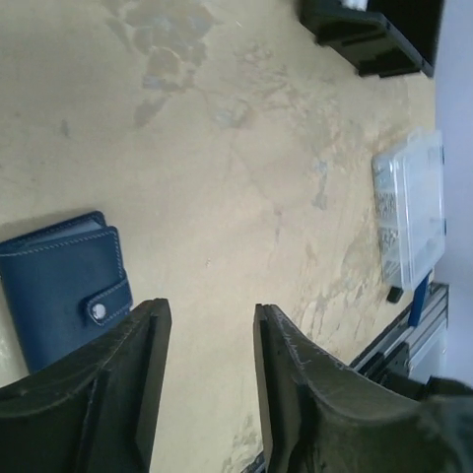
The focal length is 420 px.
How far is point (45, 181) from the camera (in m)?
0.263
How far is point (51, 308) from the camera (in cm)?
25.4
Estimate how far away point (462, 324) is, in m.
0.840
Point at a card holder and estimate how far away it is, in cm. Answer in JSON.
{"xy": [59, 263], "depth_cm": 25.6}
